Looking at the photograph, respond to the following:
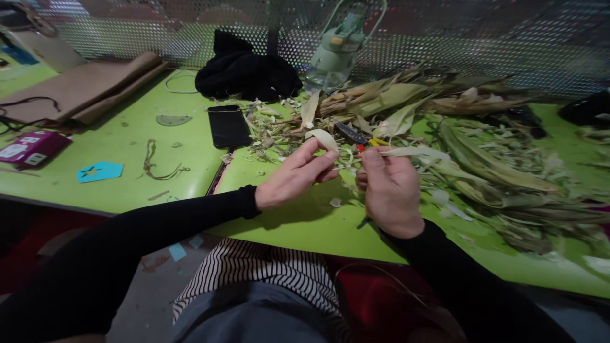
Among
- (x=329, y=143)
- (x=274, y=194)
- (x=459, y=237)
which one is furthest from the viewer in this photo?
(x=459, y=237)

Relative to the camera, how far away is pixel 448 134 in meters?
0.418

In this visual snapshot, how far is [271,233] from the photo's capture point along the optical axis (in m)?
0.231

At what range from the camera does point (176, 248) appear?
2.530ft

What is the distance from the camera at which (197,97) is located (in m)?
0.361

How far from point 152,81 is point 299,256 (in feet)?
2.681

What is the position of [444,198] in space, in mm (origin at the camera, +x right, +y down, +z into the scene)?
(220, 58, 331)

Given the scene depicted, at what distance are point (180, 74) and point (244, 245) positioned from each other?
0.723 meters

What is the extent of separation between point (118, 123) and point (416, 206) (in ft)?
1.904

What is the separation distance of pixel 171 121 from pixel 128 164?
15.9 cm

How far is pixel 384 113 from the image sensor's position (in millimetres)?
448

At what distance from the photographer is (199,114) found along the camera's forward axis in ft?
1.067

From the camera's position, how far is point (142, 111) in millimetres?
295

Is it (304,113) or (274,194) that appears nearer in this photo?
(274,194)

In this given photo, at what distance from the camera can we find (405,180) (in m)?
0.200

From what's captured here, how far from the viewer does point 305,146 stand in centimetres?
19.7

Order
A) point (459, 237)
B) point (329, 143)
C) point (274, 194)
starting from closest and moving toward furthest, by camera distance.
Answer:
1. point (274, 194)
2. point (329, 143)
3. point (459, 237)

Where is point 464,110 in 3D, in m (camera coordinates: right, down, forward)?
(0.384, -0.204, 0.510)

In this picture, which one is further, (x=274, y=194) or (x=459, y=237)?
(x=459, y=237)

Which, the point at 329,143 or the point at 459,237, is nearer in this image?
the point at 329,143

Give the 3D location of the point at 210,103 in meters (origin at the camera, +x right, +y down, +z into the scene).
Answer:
(-0.245, -0.239, 0.356)

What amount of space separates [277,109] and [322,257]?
61.7 centimetres

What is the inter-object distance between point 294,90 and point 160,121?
0.373 m
